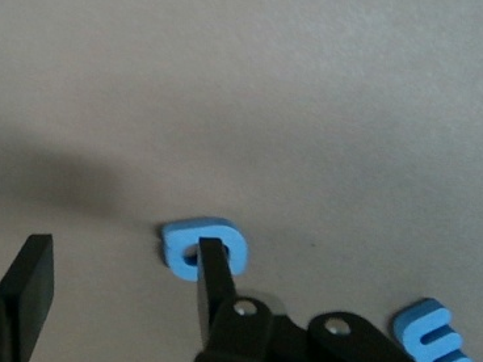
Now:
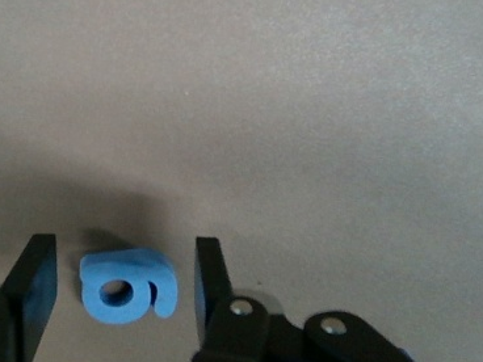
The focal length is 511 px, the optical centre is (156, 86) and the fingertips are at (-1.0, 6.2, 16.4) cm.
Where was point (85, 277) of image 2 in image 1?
[170, 242]
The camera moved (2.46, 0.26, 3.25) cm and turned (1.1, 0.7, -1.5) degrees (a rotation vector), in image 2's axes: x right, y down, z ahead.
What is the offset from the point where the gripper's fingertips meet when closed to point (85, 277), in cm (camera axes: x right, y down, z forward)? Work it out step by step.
Same point in image 1: (170, 242)
Lens distortion: small
With the camera's turn undone = (170, 242) rotated by (-1.1, -0.7, 1.5) degrees = (160, 253)
Disparity in x = 160 - 85 = 75 px
Pixels from centre = 160 - 156 = 4 px
Depth = (focal length · move right - pixels from centre · move ahead) / disparity = (511 · 2.46 - 4 · 3.25) / 75 = (1257.06 - 13) / 75 = 1244.06 / 75 = 16.6 cm
Right of the camera = (x - centre x) · depth / focal length = (85 - 156) · 16.6 / 511 = -2.3 cm
Down from the camera = (y - centre y) · depth / focal length = (277 - 86) · 16.6 / 511 = 6.2 cm
Offset = (right, down, depth) - fingertips = (-2.3, 6.2, 16.6) - (-1.0, 6.2, 16.4) = (-1.3, 0.0, 0.2) cm
Is that point where the fingertips would close? yes
